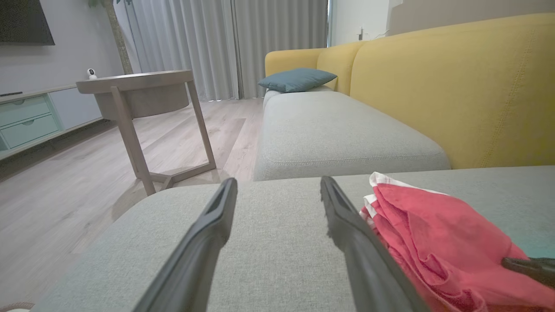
Hey, which is nearer the camera, the wooden side table located at (138, 86) or the garment located at (438, 242)? Reply in plain English. The garment is closer to the camera.
does the blue pillow located at (297, 79) sit further than 100 inches away from the lens No.
Is the separation between pixel (362, 138) and the camera under 10 inches? No.
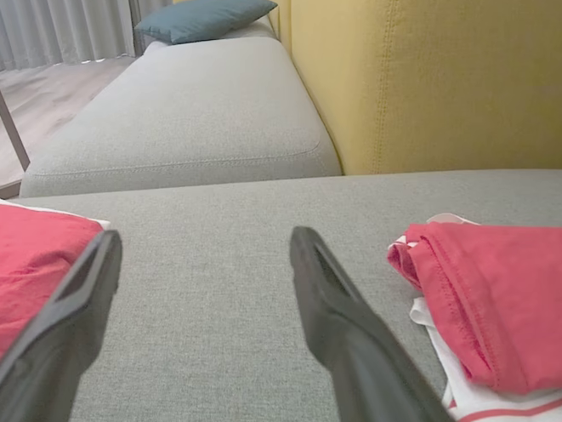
Hey, which is nearer the camera, pixel (354, 361) or the yellow backrest located at (455, 30)? Reply in plain English. Pixel (354, 361) is closer to the camera.
does pixel (446, 325) sit further than 5 inches away from the lens Yes.
Is the separation between pixel (298, 71) and the camera under 80 inches? Yes.
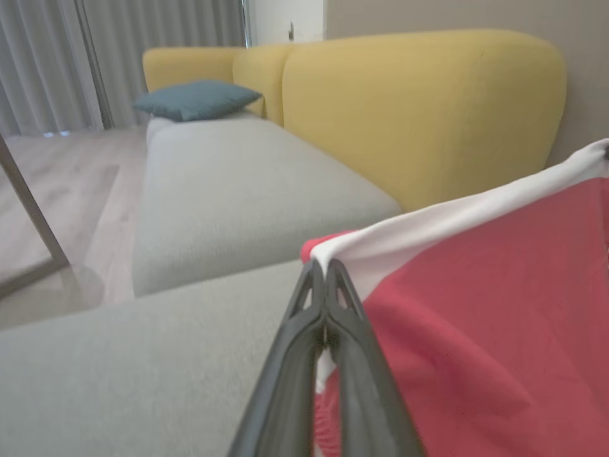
Hey, which is nearer the camera, pixel (501, 139) or pixel (209, 153)? Reply in plain English. Pixel (501, 139) is closer to the camera.
does pixel (87, 292) sit further than 68 inches away from the lens No.
Is the separation between pixel (250, 195) and the camera under 40 inches? Yes.
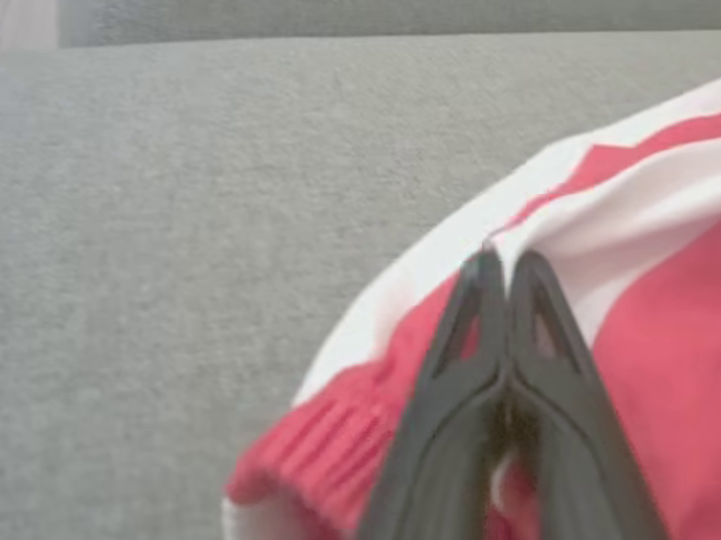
Hey, which is nearer the camera, pixel (7, 141) or pixel (558, 325)? Reply in plain English. Pixel (558, 325) is closer to the camera.
does pixel (586, 422) sit further than 1 inch away from the lens Yes.
Is the separation between pixel (590, 60) and the camera under 8 inches? No.
